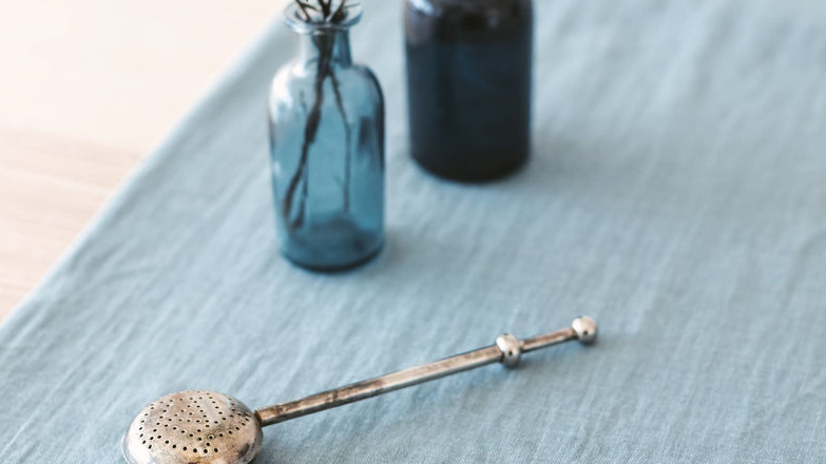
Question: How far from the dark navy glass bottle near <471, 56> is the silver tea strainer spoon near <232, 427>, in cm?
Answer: roughly 16.6 cm

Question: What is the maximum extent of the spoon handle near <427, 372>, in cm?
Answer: Somewhere around 10.6 cm.

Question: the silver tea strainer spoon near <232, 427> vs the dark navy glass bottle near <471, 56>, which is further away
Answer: The dark navy glass bottle is deeper.

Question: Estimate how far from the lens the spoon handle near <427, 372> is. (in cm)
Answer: Approximately 66.3 cm.

